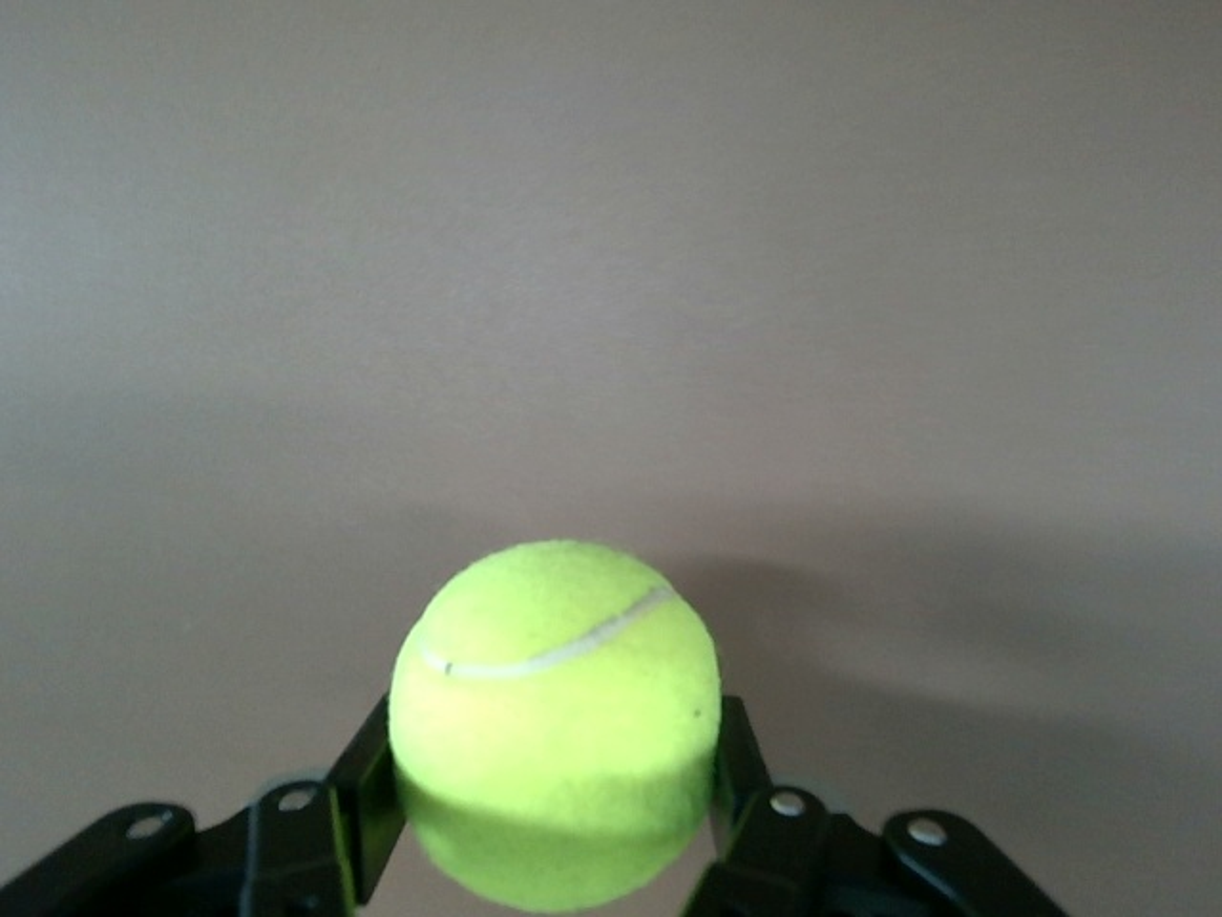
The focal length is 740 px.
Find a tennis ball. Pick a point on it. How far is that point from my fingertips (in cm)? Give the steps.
Where the fingertips would meet: at (566, 730), depth ≈ 16.4 cm
Tennis ball: at (558, 686), depth ≈ 12.2 cm
Ahead = object depth − fingertip depth = 12.2 − 16.4 = -4.2 cm
Right of the fingertips ≈ 0.1 cm
Down from the fingertips ≈ -2.3 cm
Distance = √(ahead² + right² + down²) = √((-4.2)² + 0.1² + (-2.3)²) = 4.8 cm
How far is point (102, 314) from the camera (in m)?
0.249
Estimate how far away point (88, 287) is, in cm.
25.0
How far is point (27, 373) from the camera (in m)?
0.256
